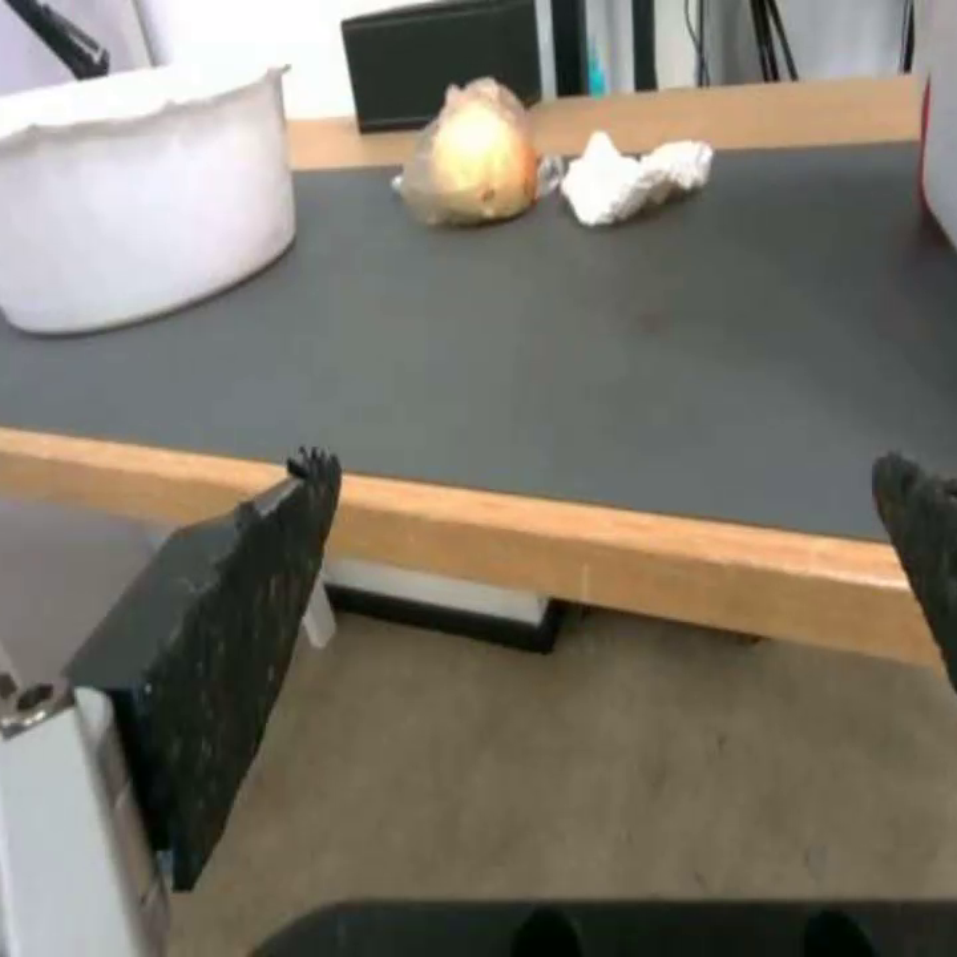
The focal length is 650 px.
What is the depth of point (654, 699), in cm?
112.4
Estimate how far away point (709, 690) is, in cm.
112.3
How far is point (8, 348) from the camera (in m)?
0.386
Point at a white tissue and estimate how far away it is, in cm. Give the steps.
Position in the image: (608, 184)
Edge pixels: (566, 175), (697, 188)
Apparent span = √((697 - 566)² + (188 - 175)²) = 132 px
True span ≈ 9.1 cm
Distance from the camera = focal length × true span / apparent span = 650 × 9.1 / 132 = 44.8 cm
